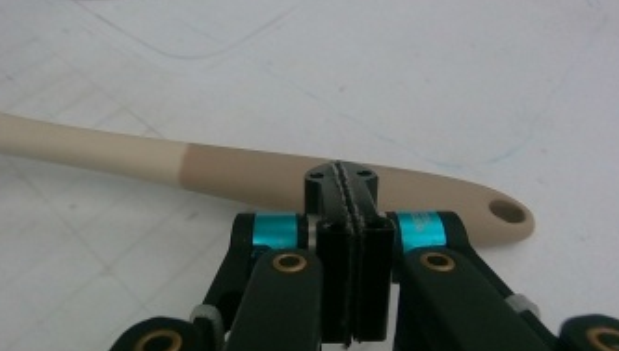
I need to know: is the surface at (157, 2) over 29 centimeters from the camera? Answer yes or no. no
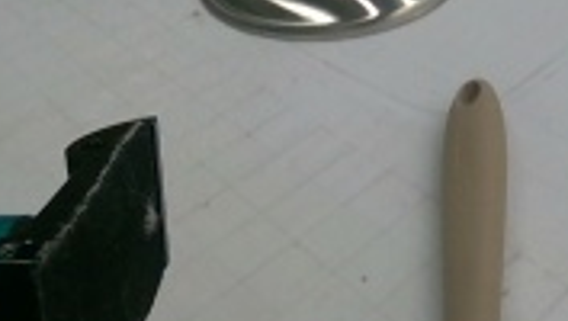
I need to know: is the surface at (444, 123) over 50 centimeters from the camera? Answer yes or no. no
